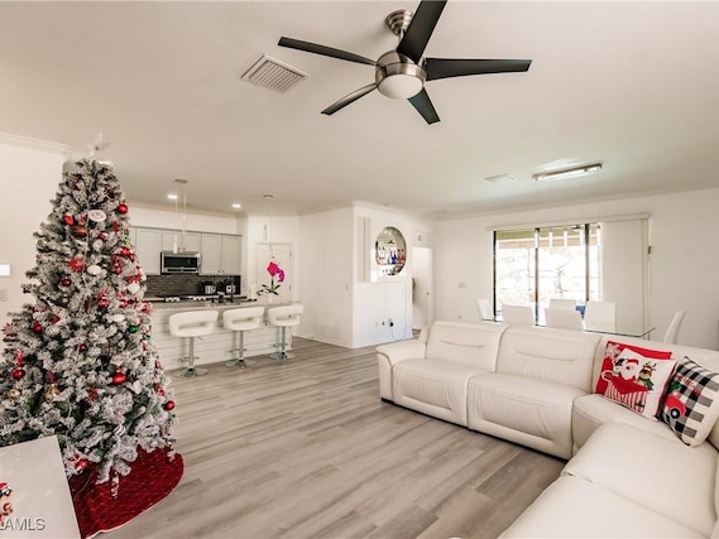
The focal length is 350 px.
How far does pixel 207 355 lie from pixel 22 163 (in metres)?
3.15

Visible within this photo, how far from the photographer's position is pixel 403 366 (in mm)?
3498

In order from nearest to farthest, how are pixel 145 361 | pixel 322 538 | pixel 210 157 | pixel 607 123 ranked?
pixel 322 538 → pixel 145 361 → pixel 607 123 → pixel 210 157

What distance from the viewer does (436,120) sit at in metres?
2.37

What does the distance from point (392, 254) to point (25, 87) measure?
230 inches

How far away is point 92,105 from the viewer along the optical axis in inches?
107

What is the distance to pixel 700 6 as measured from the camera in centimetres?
170

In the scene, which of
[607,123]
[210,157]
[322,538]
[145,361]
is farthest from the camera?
[210,157]

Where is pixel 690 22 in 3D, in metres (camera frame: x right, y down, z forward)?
(1.74, -1.30, 1.80)

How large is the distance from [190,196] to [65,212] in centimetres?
398

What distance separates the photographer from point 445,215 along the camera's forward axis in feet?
25.7

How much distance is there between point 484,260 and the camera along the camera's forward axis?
747 centimetres

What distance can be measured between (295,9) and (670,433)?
10.3ft

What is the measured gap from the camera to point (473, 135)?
3.32 meters

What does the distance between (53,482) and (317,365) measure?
11.9 feet

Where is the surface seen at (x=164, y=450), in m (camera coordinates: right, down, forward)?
(-1.42, 1.32, 2.53)

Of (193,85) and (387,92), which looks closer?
(387,92)

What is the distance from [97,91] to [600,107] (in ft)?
12.6

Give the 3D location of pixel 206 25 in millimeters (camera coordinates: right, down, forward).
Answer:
(-828, -1322, 1875)

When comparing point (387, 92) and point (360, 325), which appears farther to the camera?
point (360, 325)

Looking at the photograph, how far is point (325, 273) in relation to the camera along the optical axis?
7035 mm

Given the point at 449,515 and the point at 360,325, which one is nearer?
the point at 449,515

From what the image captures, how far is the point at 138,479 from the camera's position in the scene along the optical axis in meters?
2.24
